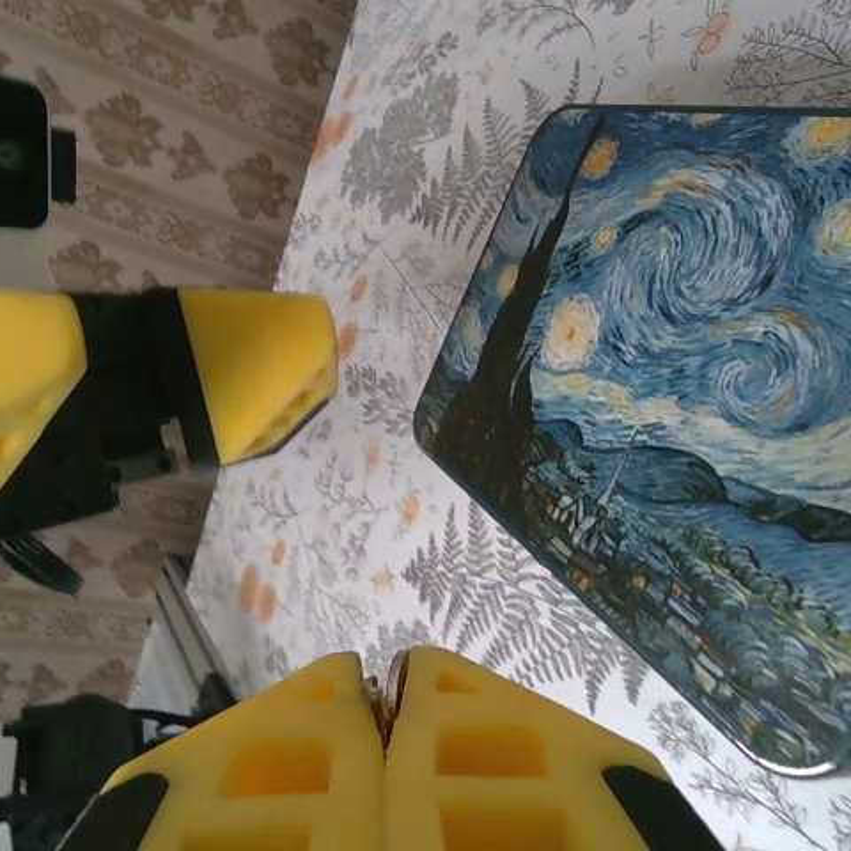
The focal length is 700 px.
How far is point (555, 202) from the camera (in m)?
0.222
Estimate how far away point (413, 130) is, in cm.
48.2
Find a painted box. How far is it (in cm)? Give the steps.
Pixel: (681, 389)
Edge pixels: (675, 110), (675, 687)
Apparent size = 687 - 110 = 577 px
Real size: about 14.9 cm
Distance from the camera = focal length * real size / apparent size = 700 * 14.9 / 577 = 18.1 cm
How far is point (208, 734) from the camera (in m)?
0.070
